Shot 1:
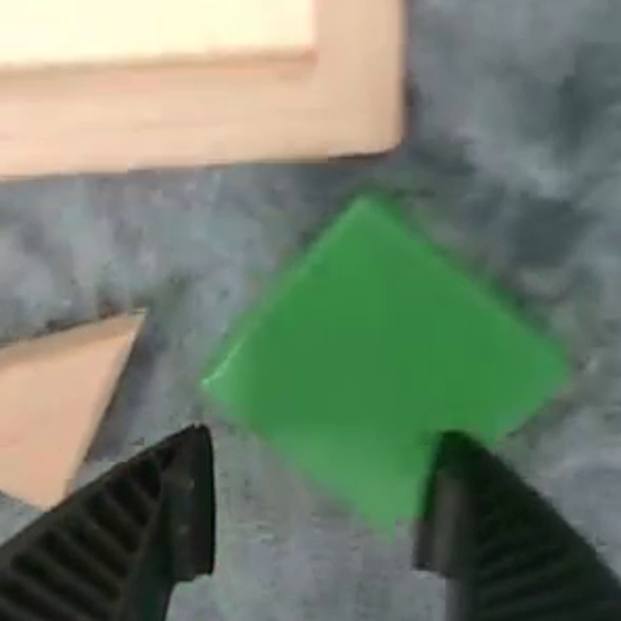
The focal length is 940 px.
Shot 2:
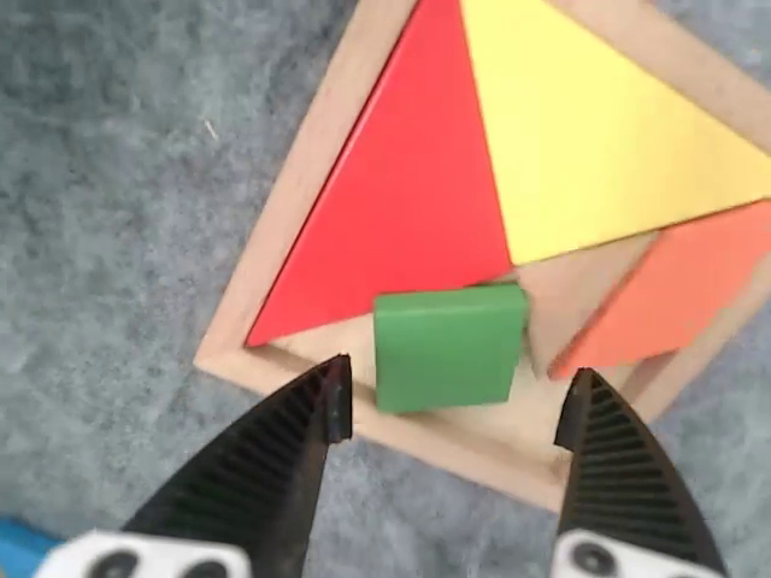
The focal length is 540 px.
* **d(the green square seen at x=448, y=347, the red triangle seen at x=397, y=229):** 3.3 cm
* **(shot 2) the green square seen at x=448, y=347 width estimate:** 3.7 cm
